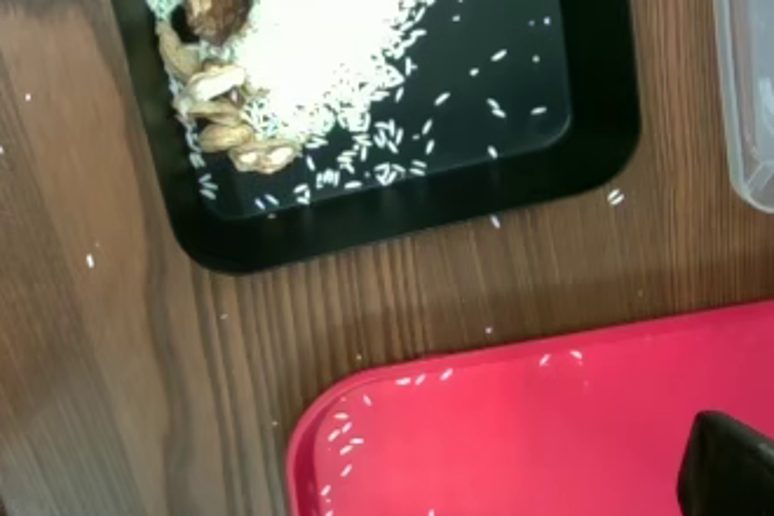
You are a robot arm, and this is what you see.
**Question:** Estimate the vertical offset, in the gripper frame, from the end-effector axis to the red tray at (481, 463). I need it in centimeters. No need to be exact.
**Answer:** down: 22 centimeters

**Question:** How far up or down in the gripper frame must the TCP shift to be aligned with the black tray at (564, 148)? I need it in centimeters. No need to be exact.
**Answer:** down: 6 centimeters

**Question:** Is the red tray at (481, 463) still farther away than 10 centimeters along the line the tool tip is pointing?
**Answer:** yes

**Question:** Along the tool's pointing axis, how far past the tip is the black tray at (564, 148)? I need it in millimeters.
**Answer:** 241 millimeters

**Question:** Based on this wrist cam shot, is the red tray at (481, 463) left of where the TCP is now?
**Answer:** no

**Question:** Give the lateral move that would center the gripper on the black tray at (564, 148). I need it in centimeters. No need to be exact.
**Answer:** right: 11 centimeters

